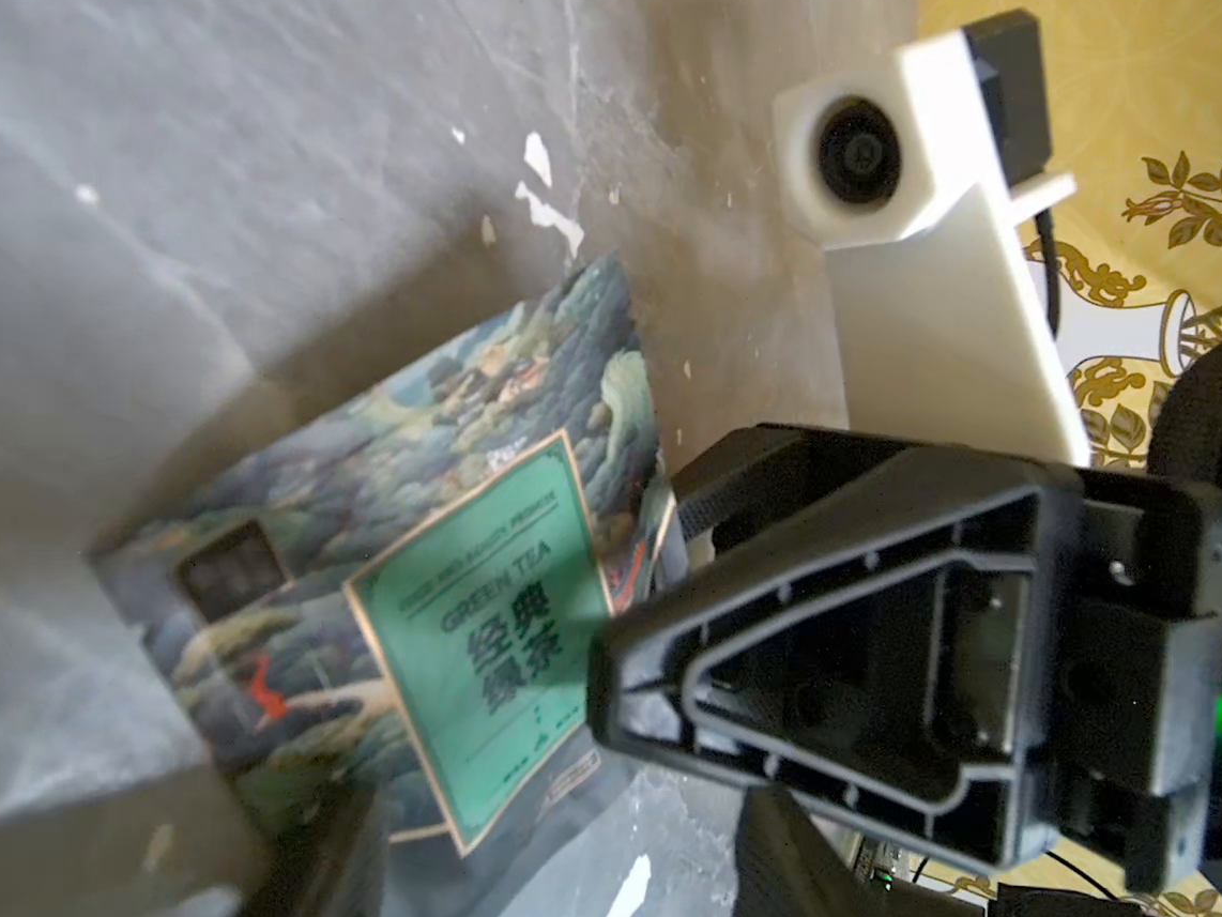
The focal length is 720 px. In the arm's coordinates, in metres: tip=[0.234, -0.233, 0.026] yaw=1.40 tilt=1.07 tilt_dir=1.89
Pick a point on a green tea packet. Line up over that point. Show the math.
Green tea packet: at (473, 644)
Spot straight below the gripper: (425, 779)
Offset right in the picture ≈ 0.008 m
Offset up in the picture ≈ 0.017 m
Picture right, in the arm's axes = (cos(yaw), sin(yaw)) = (cos(1.40), sin(1.40)) = (0.170, 0.985)
Picture up, in the arm's axes = (-sin(yaw), cos(yaw)) = (-0.985, 0.170)
Move = offset right × picture right + offset up × picture up = 0.008 × (0.170, 0.985) + 0.017 × (-0.985, 0.170) = (-0.015, 0.011) m
Goal = tip + move = (0.234, -0.233) + (-0.015, 0.011) = (0.219, -0.222) m
Distance to move = √((-0.015)² + 0.011²) = 0.019 m
Lined up to begin with (within 0.02 m)? 0.019 < 0.02, so yes
